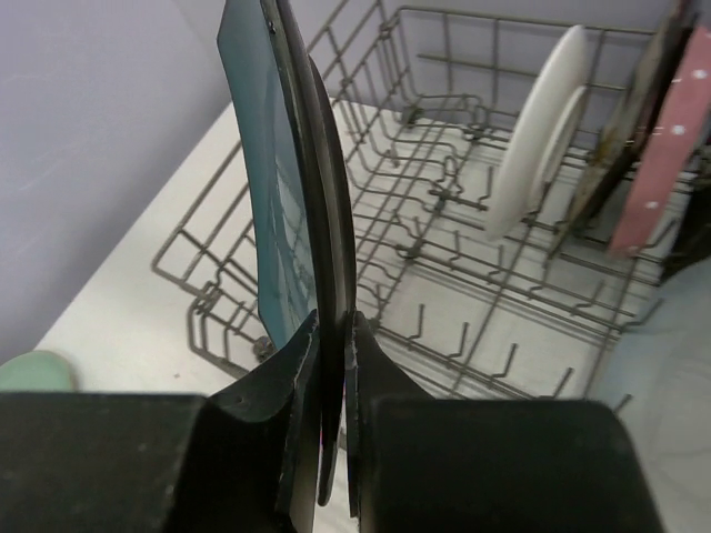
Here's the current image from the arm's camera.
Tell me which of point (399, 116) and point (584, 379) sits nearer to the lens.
Point (584, 379)

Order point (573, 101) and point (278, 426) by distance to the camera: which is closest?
Point (278, 426)

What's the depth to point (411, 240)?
54.0 cm

